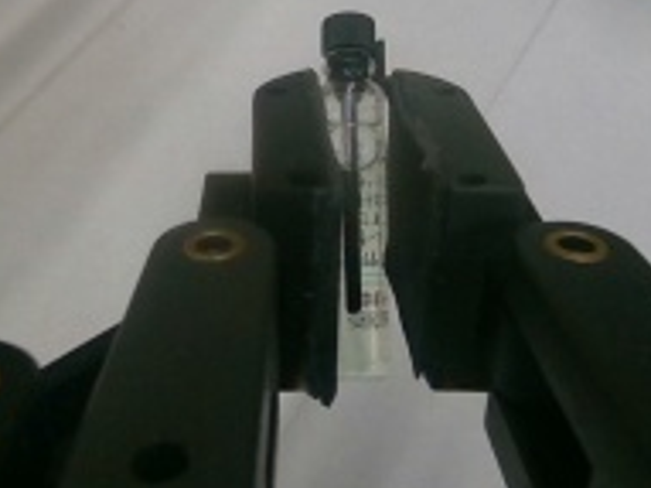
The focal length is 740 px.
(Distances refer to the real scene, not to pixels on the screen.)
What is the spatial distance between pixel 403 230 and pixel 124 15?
0.12 m

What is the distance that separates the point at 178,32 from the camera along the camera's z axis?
18.6 centimetres

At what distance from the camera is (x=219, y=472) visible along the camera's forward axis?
2.11 inches

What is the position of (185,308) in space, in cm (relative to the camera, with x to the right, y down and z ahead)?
(-1.3, 0.6, 7.0)

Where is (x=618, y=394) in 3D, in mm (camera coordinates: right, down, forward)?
(24, 12, 61)

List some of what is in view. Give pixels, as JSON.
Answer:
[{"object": "small black-capped glass vial", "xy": [356, 158]}]

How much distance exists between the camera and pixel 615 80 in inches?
8.03

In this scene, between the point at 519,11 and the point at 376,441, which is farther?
the point at 519,11

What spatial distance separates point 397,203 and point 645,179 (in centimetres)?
12.0

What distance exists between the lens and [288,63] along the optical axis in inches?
7.42

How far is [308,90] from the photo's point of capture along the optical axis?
0.339ft

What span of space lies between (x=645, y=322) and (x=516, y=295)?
14 millimetres

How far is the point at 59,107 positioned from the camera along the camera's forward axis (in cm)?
17.3

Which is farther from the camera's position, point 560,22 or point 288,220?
point 560,22

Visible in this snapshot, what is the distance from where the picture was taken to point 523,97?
7.74 inches

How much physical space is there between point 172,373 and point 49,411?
0.01m

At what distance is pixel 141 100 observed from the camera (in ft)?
0.58

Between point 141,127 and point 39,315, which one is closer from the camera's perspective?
point 39,315
